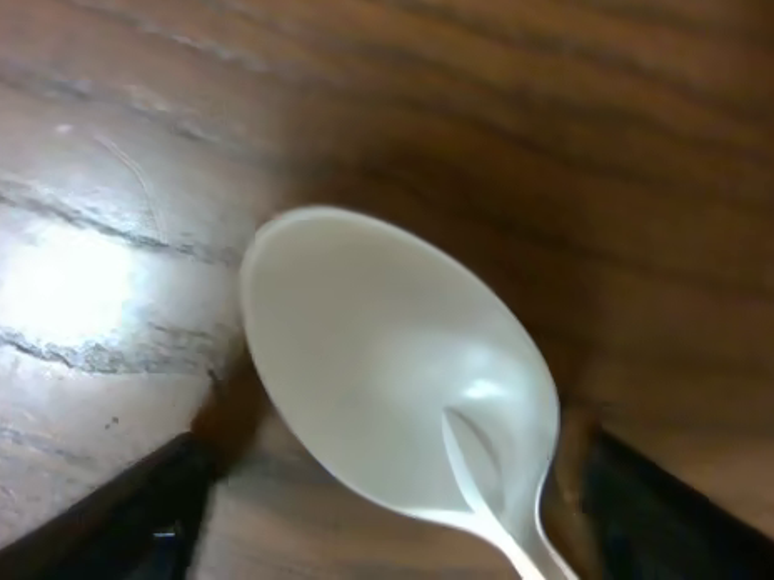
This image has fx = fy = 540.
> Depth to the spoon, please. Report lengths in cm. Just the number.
8
